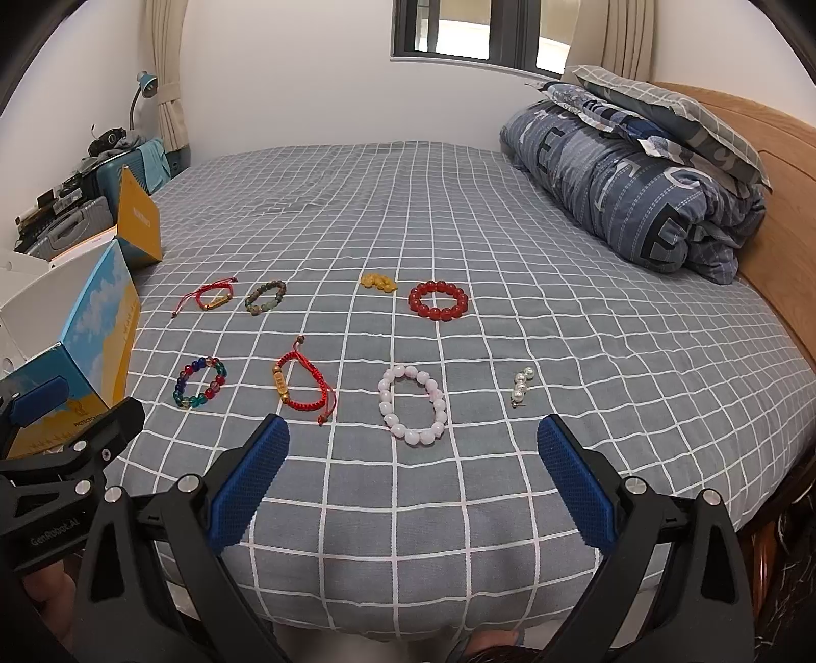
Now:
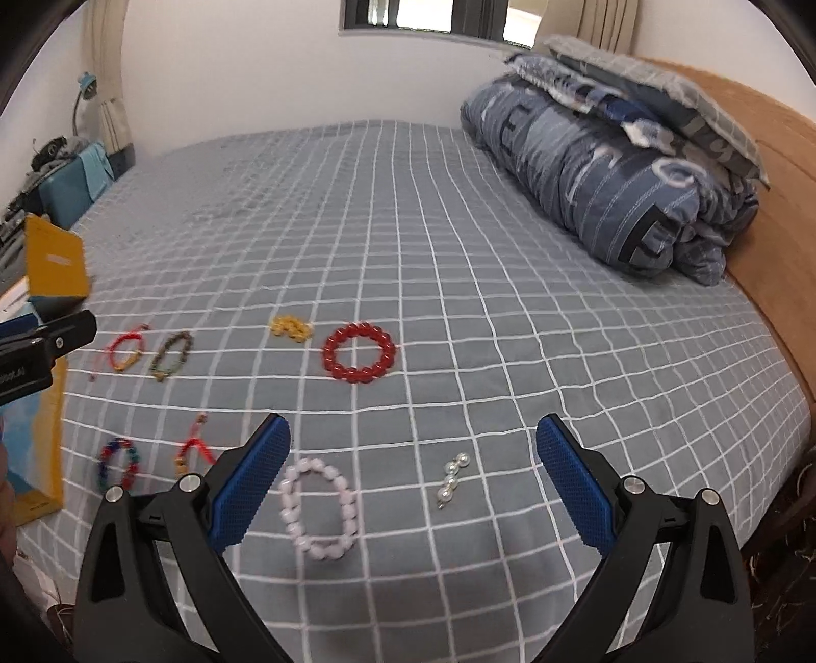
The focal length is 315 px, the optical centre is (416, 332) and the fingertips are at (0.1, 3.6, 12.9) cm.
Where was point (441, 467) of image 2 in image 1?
[512, 378]
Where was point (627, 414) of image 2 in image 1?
[654, 358]
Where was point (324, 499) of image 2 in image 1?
[415, 399]
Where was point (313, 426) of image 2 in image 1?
[404, 346]
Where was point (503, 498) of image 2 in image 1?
[562, 404]
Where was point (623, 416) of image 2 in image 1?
[651, 359]
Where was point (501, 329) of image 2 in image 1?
[548, 293]
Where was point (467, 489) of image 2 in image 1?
[534, 395]
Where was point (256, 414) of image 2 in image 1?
[354, 336]
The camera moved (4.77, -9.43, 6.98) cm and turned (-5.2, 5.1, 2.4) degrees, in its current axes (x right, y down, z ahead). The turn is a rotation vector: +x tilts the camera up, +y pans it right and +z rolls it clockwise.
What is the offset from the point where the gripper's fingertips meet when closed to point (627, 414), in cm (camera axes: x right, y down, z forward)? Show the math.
Match in image 1: (654, 358)
Lens distortion: too large to triangulate
Estimated depth ≈ 26.7 cm
Right of the camera ≈ 22.0 cm
Down from the camera ≈ 8.6 cm
Offset = (right, down, depth) - fingertips = (22.0, 8.6, 26.7) - (0.1, 3.6, 12.9) = (21.9, 5.0, 13.8) cm
Between the fingers? no
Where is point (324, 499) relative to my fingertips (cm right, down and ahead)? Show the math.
Match in image 1: (415, 399)
Lens distortion: too large to triangulate
Estimated depth ≈ 21.0 cm
Right of the camera ≈ -7.1 cm
Down from the camera ≈ 12.8 cm
Offset = (right, down, depth) - fingertips = (-7.1, 12.8, 21.0) - (0.1, 3.6, 12.9) = (-7.2, 9.2, 8.1) cm
Between the fingers? no
